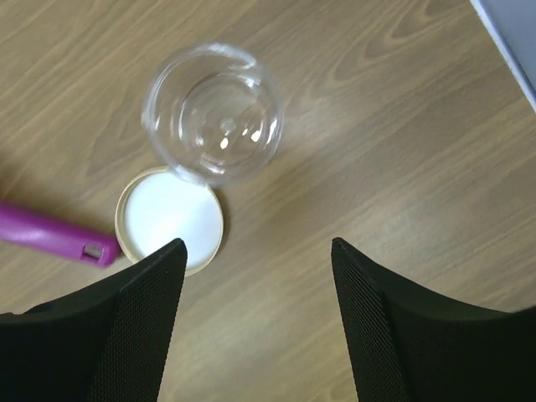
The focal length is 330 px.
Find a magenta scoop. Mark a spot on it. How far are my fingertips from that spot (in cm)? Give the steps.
Where the fingertips would meet: pixel (256, 246), depth ≈ 14.9 cm
Magenta scoop: pixel (25, 228), depth ≈ 23.6 cm
Forward = object depth - fingertip depth = 23.6 - 14.9 = 8.7 cm
Right of the fingertips ≈ -17.1 cm
Down from the fingertips ≈ -0.1 cm
Total distance = √(forward² + right² + down²) = √(8.7² + (-17.1)² + (-0.1)²) = 19.2 cm
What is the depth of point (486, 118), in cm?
24.0
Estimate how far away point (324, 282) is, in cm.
26.3
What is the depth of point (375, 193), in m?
0.251
